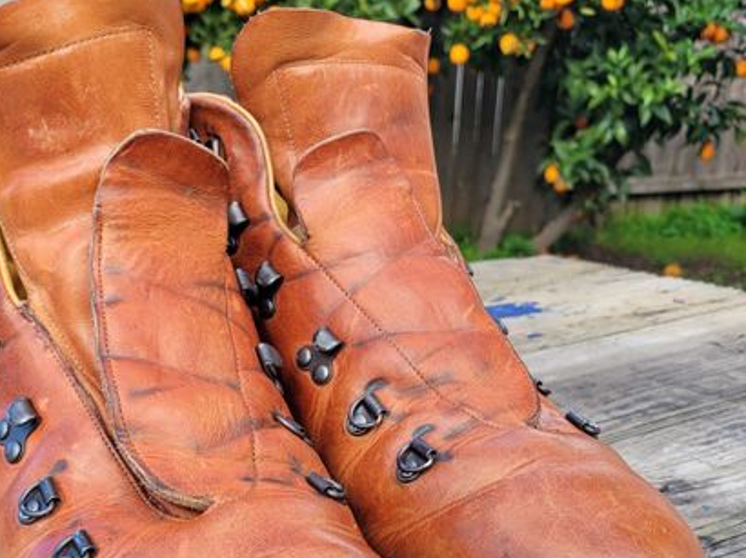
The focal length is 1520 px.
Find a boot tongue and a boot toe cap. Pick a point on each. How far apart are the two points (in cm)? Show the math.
Boot tongue: pixel (339, 89), depth: about 62.9 cm
Boot toe cap: pixel (568, 551), depth: about 49.0 cm
Difference across the image: about 19.0 cm
Depth difference = 62.9 - 49.0 = 13.9 cm
Total distance = sqrt(difference across the image^2 + depth difference^2) = sqrt(19.0^2 + 13.9^2) = 23.5 cm
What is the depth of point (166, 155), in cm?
53.9
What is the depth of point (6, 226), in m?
0.560
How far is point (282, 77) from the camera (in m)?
0.627
